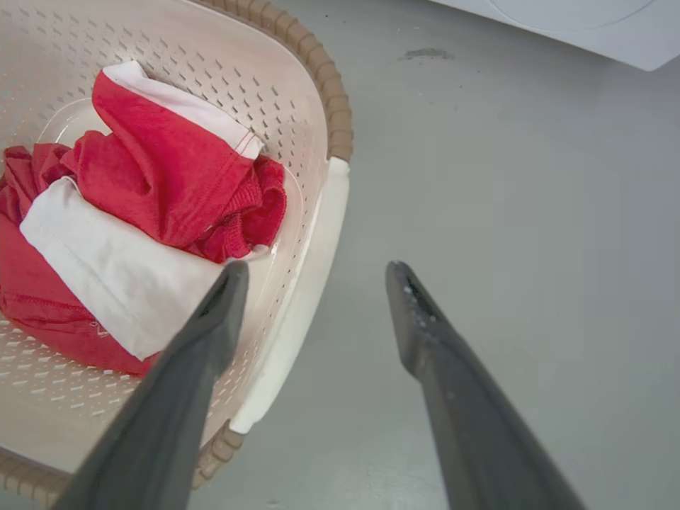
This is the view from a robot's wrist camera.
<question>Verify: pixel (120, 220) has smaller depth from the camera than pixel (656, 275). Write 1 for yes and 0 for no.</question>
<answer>1</answer>
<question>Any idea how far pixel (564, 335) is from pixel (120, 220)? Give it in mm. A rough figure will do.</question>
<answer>364</answer>
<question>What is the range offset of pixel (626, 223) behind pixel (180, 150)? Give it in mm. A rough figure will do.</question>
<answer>79</answer>
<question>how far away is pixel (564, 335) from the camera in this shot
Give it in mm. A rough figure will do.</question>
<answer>308</answer>
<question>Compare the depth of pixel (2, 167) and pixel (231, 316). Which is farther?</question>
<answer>pixel (2, 167)</answer>
